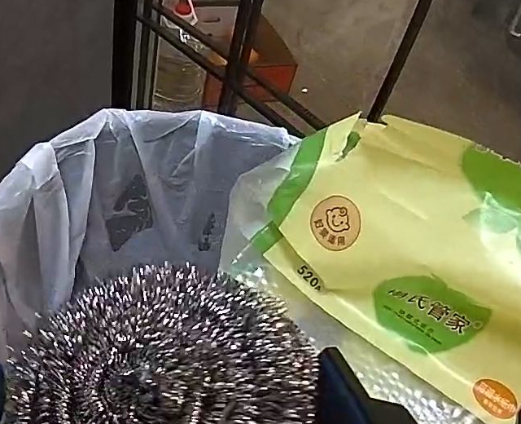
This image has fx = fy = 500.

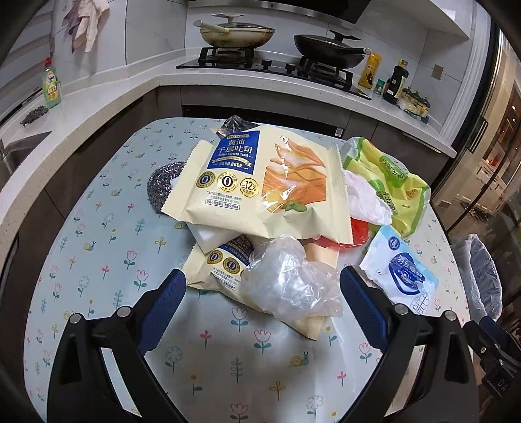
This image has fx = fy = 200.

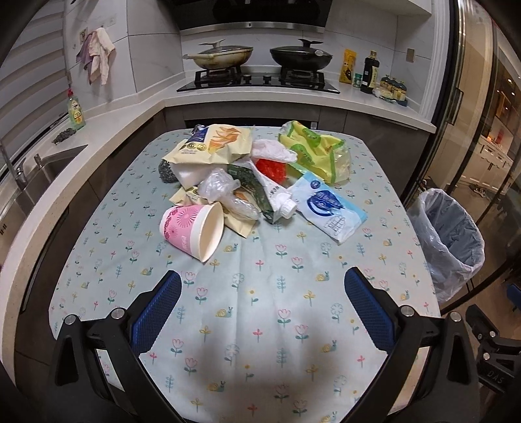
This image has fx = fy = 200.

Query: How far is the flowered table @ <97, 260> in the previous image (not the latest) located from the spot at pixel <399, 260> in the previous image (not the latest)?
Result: roughly 38 cm
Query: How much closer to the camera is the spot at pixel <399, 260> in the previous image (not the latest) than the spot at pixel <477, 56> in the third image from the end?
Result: 32 cm
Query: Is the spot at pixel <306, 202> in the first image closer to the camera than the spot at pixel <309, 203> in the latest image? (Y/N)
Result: Y
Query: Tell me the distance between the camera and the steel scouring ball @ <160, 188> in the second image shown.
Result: roughly 22 cm
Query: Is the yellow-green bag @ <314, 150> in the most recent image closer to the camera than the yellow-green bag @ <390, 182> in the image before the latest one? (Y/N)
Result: N
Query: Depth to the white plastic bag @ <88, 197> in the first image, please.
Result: roughly 28 cm
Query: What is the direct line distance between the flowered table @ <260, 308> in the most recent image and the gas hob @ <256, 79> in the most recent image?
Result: roughly 102 cm
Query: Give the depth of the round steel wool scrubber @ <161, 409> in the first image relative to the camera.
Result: roughly 10 cm
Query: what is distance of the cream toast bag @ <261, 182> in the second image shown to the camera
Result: roughly 15 cm
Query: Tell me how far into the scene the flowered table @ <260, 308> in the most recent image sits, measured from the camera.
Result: roughly 23 cm
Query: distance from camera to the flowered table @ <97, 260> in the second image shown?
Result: roughly 18 cm
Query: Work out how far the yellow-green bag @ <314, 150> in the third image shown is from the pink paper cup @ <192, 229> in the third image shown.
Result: roughly 27 cm
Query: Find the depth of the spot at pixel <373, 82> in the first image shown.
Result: roughly 65 cm
